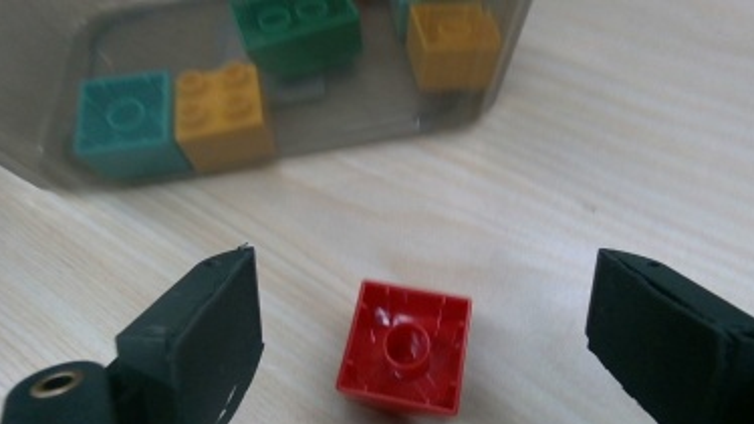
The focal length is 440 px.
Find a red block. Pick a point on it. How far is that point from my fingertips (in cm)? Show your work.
Where the fingertips would meet: at (420, 267), depth ≈ 11.2 cm
Red block: at (404, 358), depth ≈ 12.5 cm
Ahead = object depth - fingertip depth = 12.5 - 11.2 = 1.3 cm
Right of the fingertips ≈ -0.4 cm
Down from the fingertips ≈ 2.7 cm
Straight-line distance = sqrt(ahead^2 + right^2 + down^2) = sqrt(1.3^2 + (-0.4)^2 + 2.7^2) = 3.0 cm
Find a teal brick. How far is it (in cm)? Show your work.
Position in the image: (123, 142)
Opposite edges: (122, 77), (133, 176)
Apparent size = sqrt((133 - 122)^2 + (176 - 77)^2) = 100 px
Real size ≈ 3.6 cm
Distance = focal length * real size / apparent size = 440 * 3.6 / 100 = 15.8 cm
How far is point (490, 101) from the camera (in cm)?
17.8
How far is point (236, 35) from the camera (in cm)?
21.5
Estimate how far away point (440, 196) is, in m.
0.167
